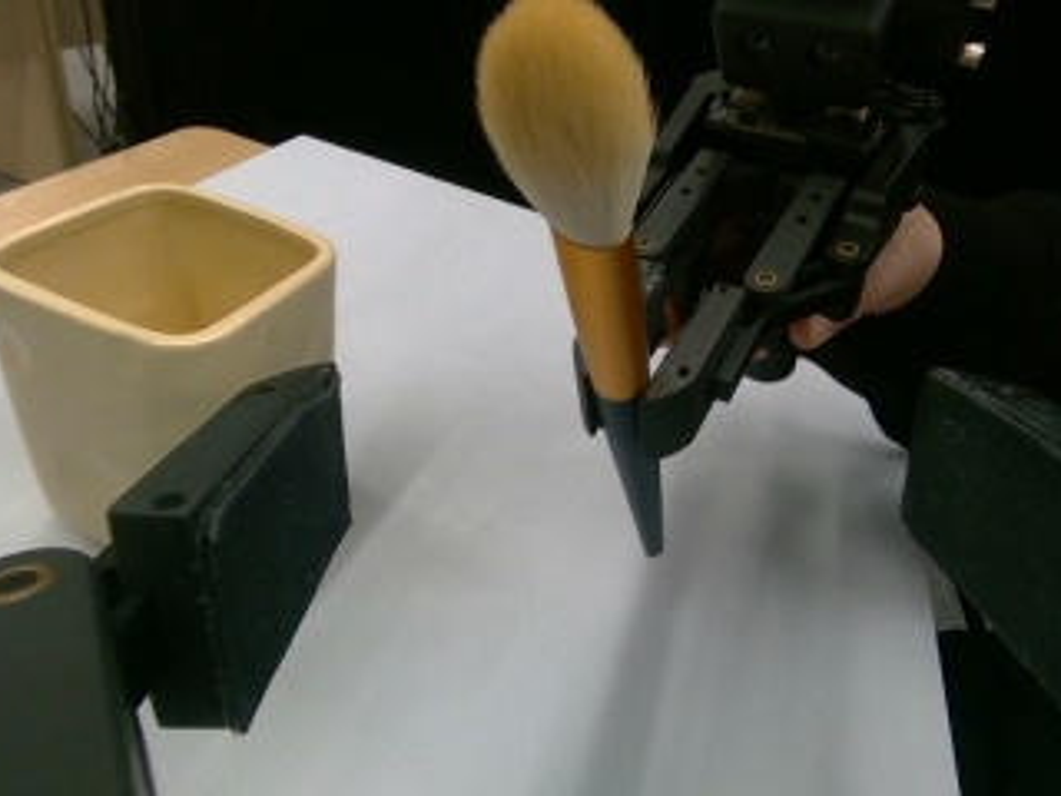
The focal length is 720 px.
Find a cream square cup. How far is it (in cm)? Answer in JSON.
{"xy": [157, 300], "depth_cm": 27.4}
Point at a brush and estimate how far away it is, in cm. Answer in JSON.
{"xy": [565, 107], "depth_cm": 9.2}
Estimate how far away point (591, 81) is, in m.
0.090
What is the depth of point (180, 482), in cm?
7.0
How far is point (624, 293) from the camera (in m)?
0.126
